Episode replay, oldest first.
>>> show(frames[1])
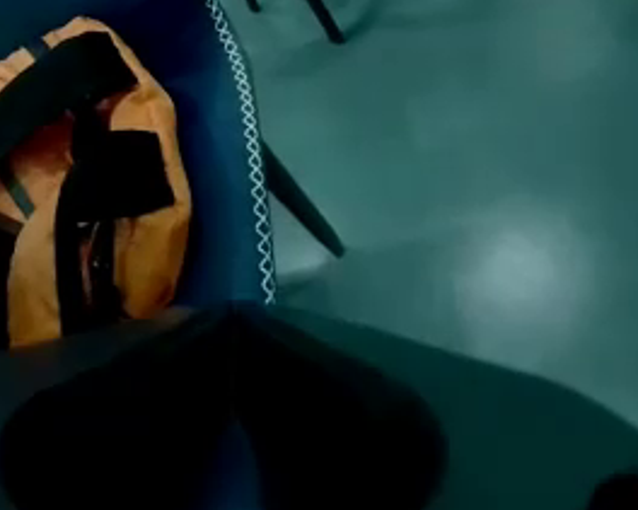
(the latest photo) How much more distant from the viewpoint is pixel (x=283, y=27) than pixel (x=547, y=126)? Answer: 224 mm, approximately.
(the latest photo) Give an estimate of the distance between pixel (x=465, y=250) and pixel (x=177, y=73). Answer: Roughly 511 mm in a straight line.
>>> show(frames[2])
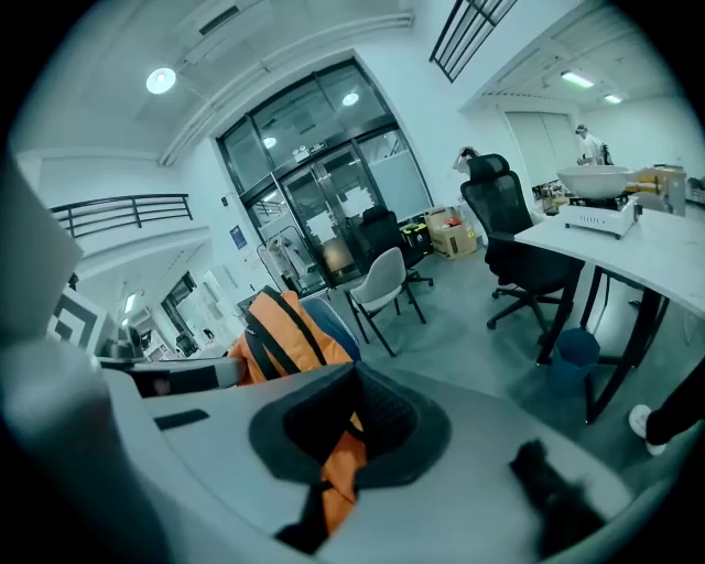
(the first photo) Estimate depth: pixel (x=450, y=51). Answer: About 696 mm from the camera.
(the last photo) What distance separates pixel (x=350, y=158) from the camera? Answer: Around 2579 mm.
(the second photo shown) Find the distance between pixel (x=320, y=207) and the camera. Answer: About 2919 mm.
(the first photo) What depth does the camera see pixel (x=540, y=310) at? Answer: Close to 557 mm.
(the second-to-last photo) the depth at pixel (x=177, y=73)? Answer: 254 mm or so.
